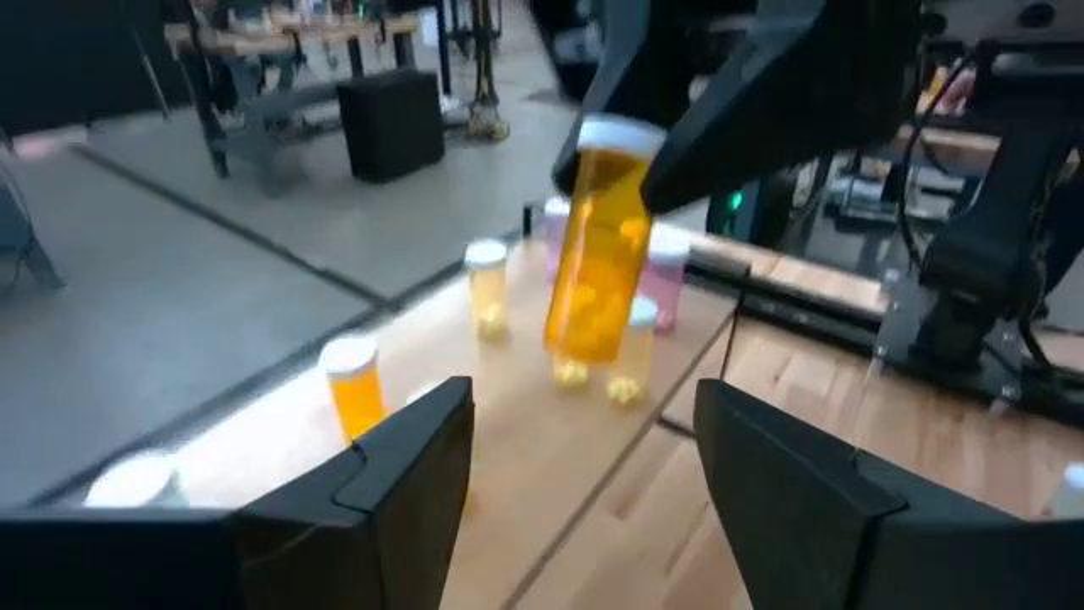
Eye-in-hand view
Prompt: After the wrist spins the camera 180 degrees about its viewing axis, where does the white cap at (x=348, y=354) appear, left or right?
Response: right

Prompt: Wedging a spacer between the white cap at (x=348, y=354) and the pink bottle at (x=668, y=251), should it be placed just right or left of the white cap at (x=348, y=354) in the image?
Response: right

